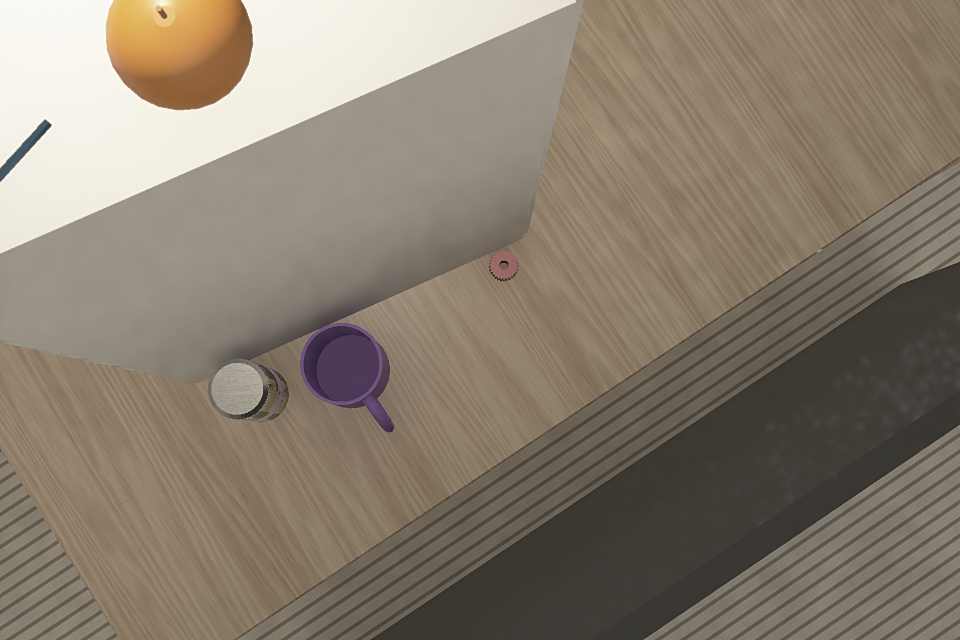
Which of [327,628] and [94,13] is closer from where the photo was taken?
[94,13]

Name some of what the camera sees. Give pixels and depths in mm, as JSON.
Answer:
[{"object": "mug", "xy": [347, 369], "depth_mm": 1283}]

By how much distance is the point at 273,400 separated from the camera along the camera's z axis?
1193 millimetres

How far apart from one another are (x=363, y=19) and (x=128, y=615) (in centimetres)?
83.0

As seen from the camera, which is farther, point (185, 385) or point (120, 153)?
point (185, 385)

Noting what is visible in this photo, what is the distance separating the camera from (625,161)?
1.307 meters

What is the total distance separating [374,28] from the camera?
23.78 inches

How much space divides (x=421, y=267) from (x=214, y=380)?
8.19 inches

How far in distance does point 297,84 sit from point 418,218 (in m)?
0.356

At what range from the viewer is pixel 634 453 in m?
2.057

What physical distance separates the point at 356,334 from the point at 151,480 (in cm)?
24.2

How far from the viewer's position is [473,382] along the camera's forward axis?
1.286 meters

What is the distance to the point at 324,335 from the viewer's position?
1.220 meters

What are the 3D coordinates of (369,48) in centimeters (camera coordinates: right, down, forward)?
(-5.0, -12.4, 60.3)

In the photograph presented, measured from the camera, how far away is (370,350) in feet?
4.214

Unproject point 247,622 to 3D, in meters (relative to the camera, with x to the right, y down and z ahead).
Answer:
(-0.222, 0.288, 1.264)

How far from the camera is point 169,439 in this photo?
1280 millimetres

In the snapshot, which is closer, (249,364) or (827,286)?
(249,364)
